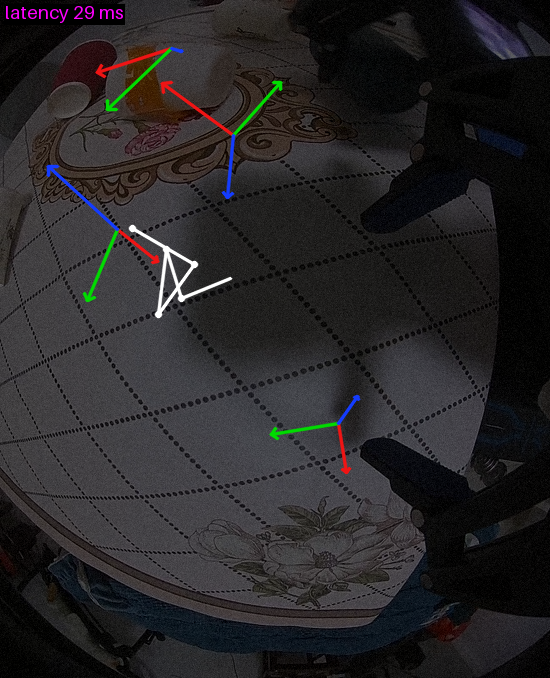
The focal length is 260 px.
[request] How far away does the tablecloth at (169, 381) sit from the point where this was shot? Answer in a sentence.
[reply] The camera is separated from the tablecloth at (169, 381) by 295 mm.
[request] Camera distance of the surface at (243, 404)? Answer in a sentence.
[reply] Judging by eye, the surface at (243, 404) is 298 mm from the camera.
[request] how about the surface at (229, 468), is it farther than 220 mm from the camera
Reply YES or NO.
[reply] YES
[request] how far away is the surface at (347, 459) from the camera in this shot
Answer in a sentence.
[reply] The camera depth at the surface at (347, 459) is 298 mm.
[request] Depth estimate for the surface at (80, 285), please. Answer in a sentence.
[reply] From the lens, the surface at (80, 285) is about 294 mm away.
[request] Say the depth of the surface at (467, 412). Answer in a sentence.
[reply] The camera depth at the surface at (467, 412) is 310 mm.
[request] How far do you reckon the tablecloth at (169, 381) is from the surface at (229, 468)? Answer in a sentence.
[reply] Between the tablecloth at (169, 381) and the surface at (229, 468), the distance is 133 mm.
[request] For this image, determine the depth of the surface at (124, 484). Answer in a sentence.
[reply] The photo places the surface at (124, 484) at a depth of 277 mm.
